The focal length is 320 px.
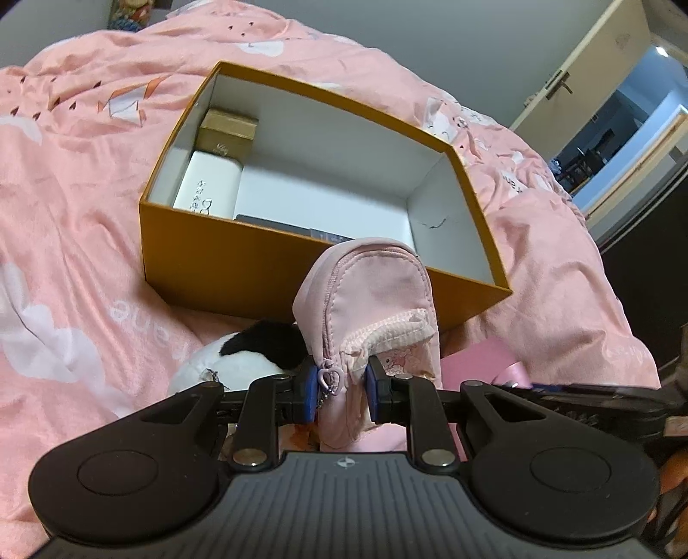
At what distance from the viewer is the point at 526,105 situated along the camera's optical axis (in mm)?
1640

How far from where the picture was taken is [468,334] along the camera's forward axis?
1.014 ft

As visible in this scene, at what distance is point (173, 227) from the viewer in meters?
0.162

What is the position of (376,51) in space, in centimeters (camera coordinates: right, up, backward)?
(6.7, 51.2, -55.7)

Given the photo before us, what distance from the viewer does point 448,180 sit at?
0.367 metres

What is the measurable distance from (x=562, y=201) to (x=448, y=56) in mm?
1535

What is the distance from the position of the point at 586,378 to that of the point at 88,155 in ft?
1.750

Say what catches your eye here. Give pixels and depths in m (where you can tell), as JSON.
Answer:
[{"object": "open orange box", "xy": [224, 262], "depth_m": 0.194}, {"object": "dark flat pack", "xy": [275, 224]}, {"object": "black-and-white plush", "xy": [241, 357], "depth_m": 0.173}, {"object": "white carton", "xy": [211, 185], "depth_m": 0.276}, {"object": "small pink backpack-shaped pouch", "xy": [370, 293], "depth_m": 0.151}, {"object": "rumpled pink quilt", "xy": [78, 224], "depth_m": 0.203}]

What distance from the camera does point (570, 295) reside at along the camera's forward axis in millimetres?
282

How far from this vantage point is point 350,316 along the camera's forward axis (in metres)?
0.143

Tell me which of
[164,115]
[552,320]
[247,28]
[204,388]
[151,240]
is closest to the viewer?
[204,388]

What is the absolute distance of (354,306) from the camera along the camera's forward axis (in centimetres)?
14.6

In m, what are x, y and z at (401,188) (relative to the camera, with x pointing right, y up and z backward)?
(0.078, 0.138, -0.429)

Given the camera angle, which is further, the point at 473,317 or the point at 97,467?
the point at 473,317

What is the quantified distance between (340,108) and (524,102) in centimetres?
211.0

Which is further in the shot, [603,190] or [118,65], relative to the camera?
[603,190]

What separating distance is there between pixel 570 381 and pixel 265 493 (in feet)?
0.939

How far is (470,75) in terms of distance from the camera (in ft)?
5.270
